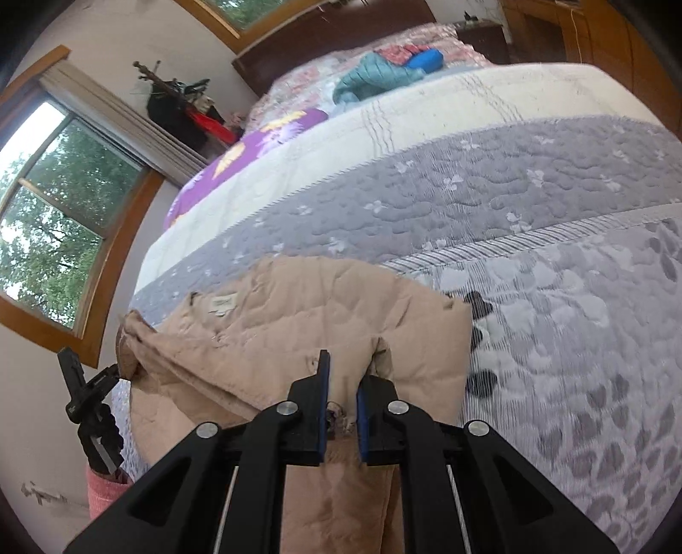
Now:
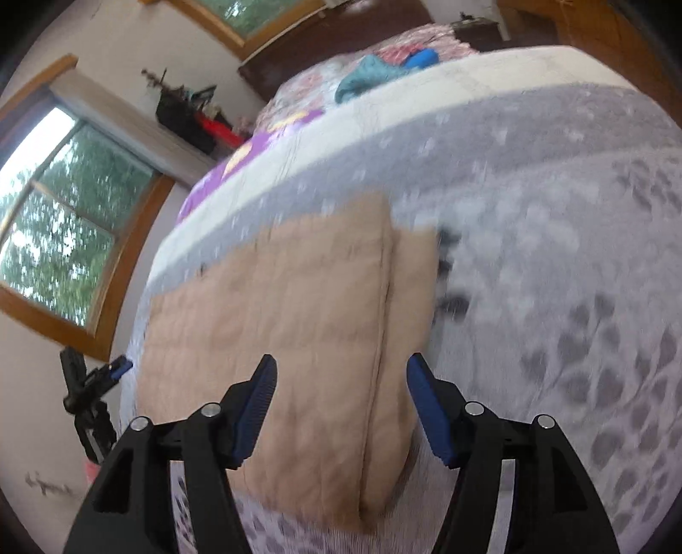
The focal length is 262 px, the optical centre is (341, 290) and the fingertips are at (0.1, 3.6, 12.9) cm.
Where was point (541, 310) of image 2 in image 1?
[565, 388]
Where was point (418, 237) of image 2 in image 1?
[448, 298]
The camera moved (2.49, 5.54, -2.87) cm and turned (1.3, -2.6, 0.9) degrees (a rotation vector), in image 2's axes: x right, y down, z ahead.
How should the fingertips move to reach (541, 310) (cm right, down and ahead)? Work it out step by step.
In image 1: (565, 388)
Lens distortion: too large to triangulate
Depth: about 14.2 cm
Right of the camera: about 13.8 cm
Down from the camera: about 1.4 cm
From the fingertips = (right, down, depth) - fingertips = (13.8, 1.4, 14.2) - (0.1, 3.6, 12.9) = (13.7, -2.2, 1.3) cm
Would closing now pinch that exact spot? no
